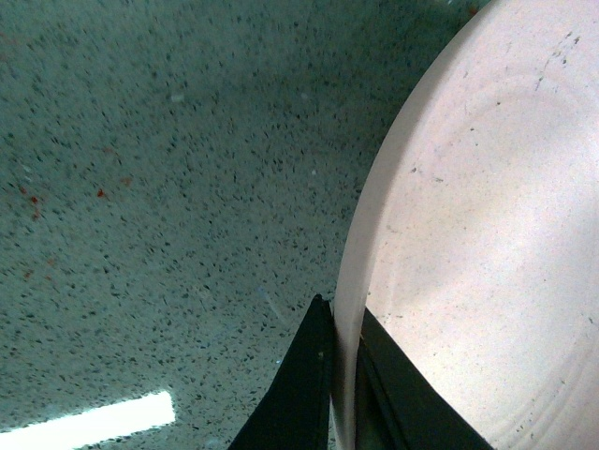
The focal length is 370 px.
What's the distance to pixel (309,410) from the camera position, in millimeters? roughly 62 mm
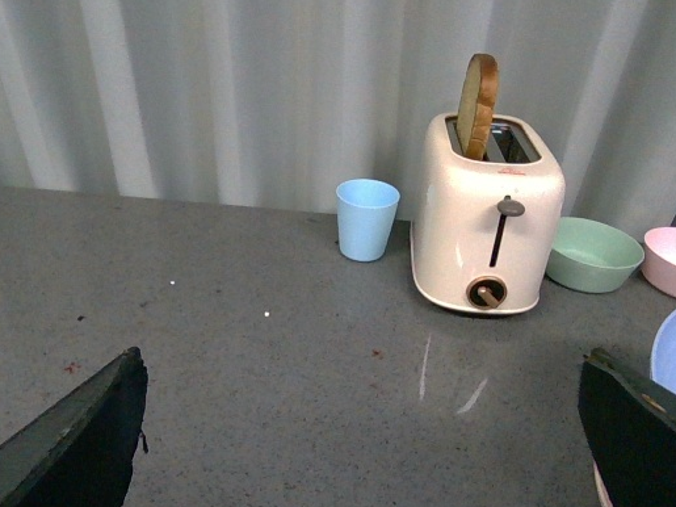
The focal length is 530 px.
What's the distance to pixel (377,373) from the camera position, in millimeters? roughly 489 mm
